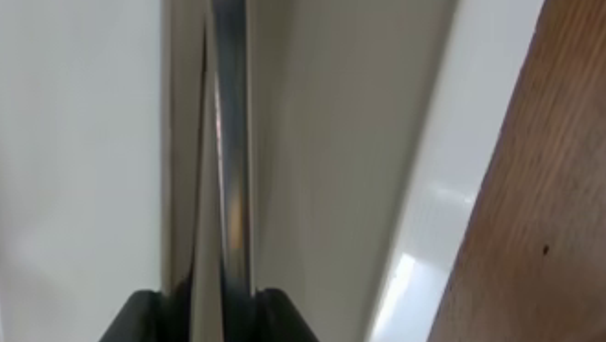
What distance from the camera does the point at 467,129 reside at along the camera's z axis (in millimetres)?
181

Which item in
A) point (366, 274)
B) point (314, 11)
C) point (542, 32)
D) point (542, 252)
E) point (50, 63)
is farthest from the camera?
point (542, 252)

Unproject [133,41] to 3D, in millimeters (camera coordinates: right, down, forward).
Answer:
(-38, -29, 127)

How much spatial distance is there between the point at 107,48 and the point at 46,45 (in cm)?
1.3

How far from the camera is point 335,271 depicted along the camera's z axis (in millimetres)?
194

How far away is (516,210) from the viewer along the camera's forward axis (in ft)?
0.69

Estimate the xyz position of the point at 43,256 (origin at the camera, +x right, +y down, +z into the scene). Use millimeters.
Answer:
(-68, 23, 151)

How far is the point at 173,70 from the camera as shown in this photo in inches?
5.43

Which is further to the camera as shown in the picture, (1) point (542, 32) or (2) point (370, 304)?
(2) point (370, 304)

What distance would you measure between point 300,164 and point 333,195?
0.02 m

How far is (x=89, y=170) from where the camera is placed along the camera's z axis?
14.1 cm

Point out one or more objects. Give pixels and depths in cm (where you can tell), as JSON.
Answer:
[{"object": "metal utensil", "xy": [232, 57]}, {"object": "container", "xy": [461, 127], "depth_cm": 17.9}]

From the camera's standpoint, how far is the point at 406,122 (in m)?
0.17

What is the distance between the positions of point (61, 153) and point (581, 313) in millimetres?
212

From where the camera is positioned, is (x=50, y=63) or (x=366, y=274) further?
(x=366, y=274)

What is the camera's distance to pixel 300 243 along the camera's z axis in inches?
7.21

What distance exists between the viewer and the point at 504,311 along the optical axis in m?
0.24

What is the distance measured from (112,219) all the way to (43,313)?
0.122 feet
